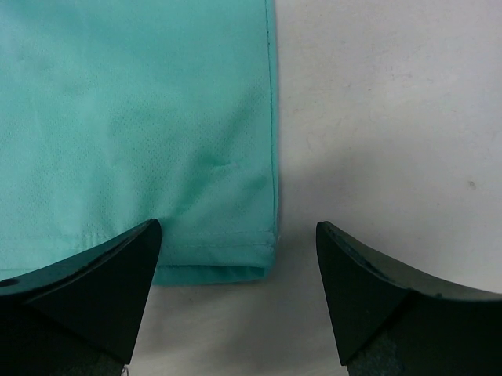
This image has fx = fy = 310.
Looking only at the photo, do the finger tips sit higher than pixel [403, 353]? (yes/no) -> Yes.
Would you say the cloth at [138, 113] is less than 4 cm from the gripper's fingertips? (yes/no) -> No.
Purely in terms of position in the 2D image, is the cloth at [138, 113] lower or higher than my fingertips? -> Higher.
